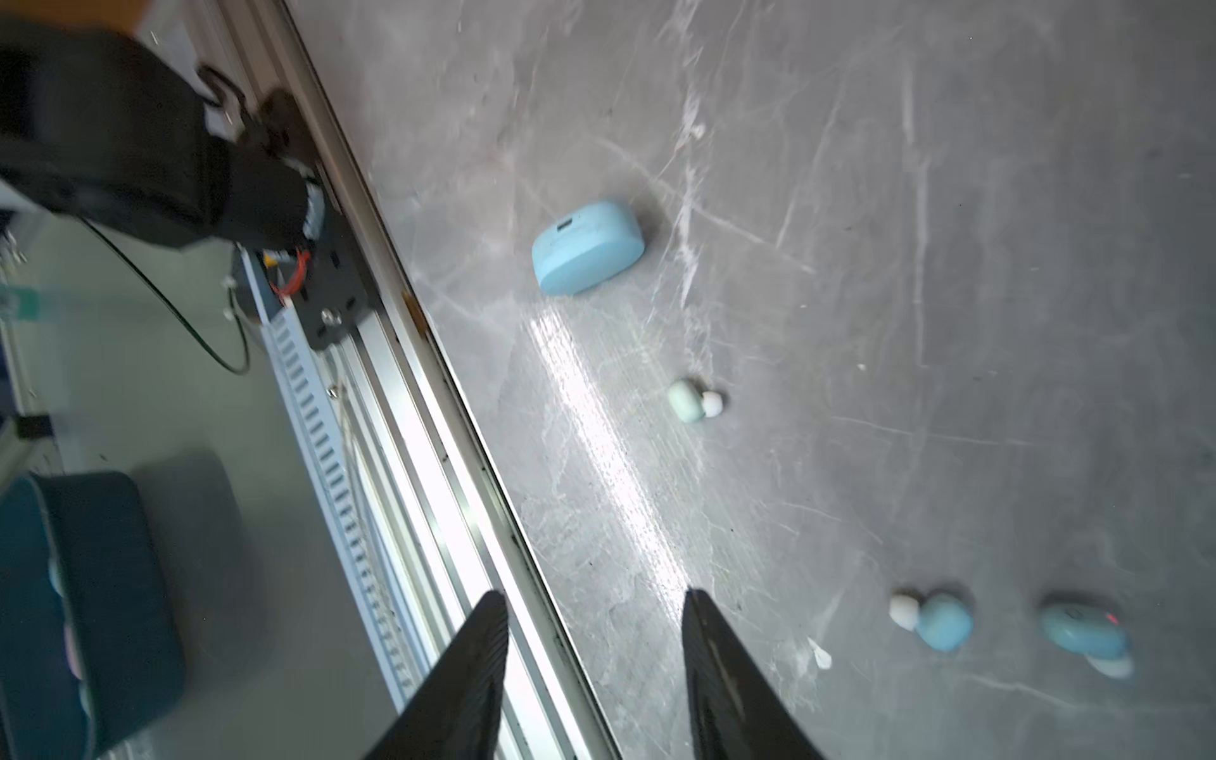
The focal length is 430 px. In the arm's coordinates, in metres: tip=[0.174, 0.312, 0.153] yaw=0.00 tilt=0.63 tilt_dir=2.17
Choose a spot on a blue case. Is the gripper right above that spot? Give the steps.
Blue case: pixel (588, 247)
Spot straight below the gripper: (689, 480)
Offset right in the picture ≈ -0.040 m
Offset up in the picture ≈ 0.108 m
Picture right, in the arm's axes = (cos(yaw), sin(yaw)) = (cos(0.00), sin(0.00)) = (1.000, 0.000)
Picture up, in the arm's axes = (-sin(yaw), cos(yaw)) = (0.000, 1.000)
Move = offset right × picture right + offset up × picture up = -0.040 × (1.000, 0.000) + 0.108 × (0.000, 1.000) = (-0.040, 0.108) m
Goal = tip + move = (0.174, 0.312) + (-0.040, 0.108) = (0.134, 0.420) m
Distance to move = √((-0.040)² + 0.108²) = 0.115 m
Lined up (within 0.02 m)? 0.115 ≥ 0.02, so no
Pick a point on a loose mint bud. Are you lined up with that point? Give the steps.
Loose mint bud: pixel (688, 399)
Spot straight below the gripper: (689, 480)
Offset right in the picture ≈ 0.002 m
Offset up in the picture ≈ 0.040 m
Picture right, in the arm's axes = (cos(yaw), sin(yaw)) = (cos(0.00), sin(0.00)) = (1.000, 0.000)
Picture up, in the arm's axes = (-sin(yaw), cos(yaw)) = (0.000, 1.000)
Move = offset right × picture right + offset up × picture up = 0.002 × (1.000, 0.000) + 0.040 × (0.000, 1.000) = (0.002, 0.040) m
Goal = tip + move = (0.174, 0.312) + (0.002, 0.040) = (0.176, 0.352) m
Distance to move = √(0.002² + 0.040²) = 0.040 m
Lined up (within 0.02 m)? 0.040 ≥ 0.02, so no
